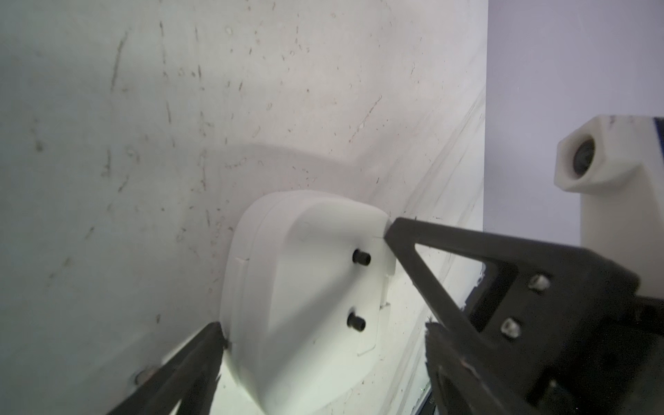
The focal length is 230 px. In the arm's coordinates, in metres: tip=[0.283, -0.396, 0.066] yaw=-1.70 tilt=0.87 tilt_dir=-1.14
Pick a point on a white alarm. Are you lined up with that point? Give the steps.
White alarm: pixel (305, 287)
Going straight down, the gripper lands at: (312, 327)
Gap right in the image: about -0.004 m
Gap up in the image: about 0.018 m
Image right, in the arm's axes = (cos(yaw), sin(yaw)) = (cos(-1.70), sin(-1.70)) = (-0.129, -0.992)
Image up, in the arm's axes = (-sin(yaw), cos(yaw)) = (0.992, -0.129)
Move = gap right * image right + gap up * image up = -0.004 * (-0.129, -0.992) + 0.018 * (0.992, -0.129) = (0.018, 0.002) m
Goal = tip + move = (0.283, -0.396) + (0.018, 0.002) = (0.301, -0.394) m
Length of the move = sqrt(0.018^2 + 0.002^2) = 0.018 m
Lined up (within 0.02 m)? 0.018 < 0.02, so yes
